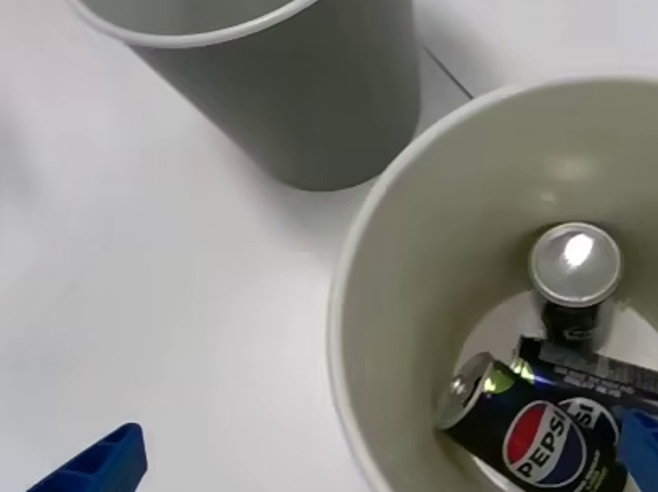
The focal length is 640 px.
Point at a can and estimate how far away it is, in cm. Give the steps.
Position in the image: (486, 407)
Edge pixels: (508, 478), (559, 408)
Size in pixels = sqrt((559 - 508)**2 + (478 - 408)**2) = 87 px
Real size ~ 4.9 cm
Distance = focal length * real size / size in pixels = 640 * 4.9 / 87 = 36.0 cm
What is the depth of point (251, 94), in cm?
36.2
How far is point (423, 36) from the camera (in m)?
0.56
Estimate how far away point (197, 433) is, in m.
0.47
